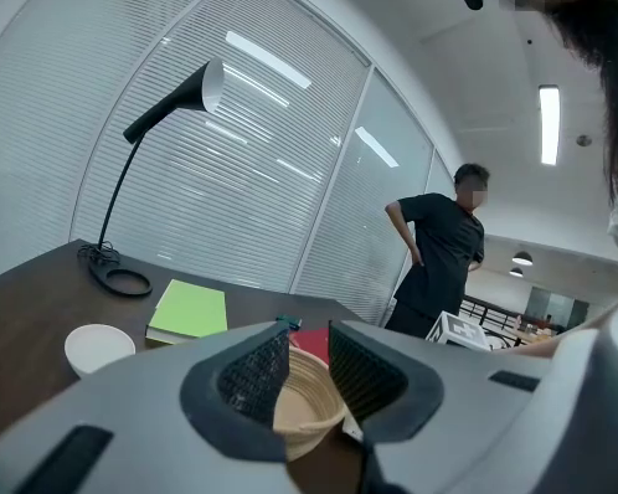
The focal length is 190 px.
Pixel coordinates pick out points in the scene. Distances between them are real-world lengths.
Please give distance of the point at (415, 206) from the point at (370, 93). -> Around 82.3cm.
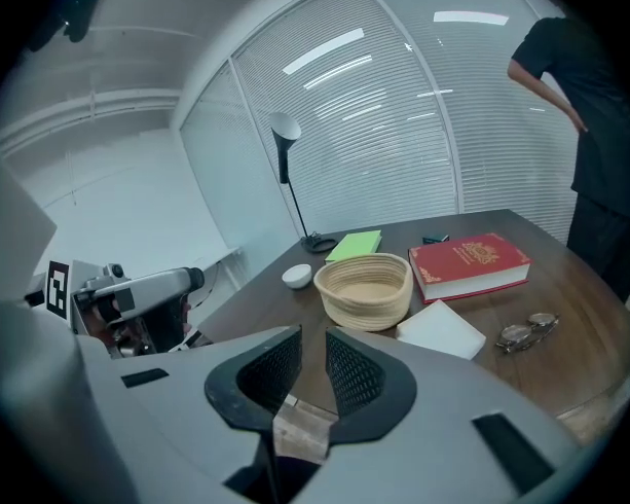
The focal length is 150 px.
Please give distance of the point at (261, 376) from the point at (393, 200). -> Around 89.8cm.
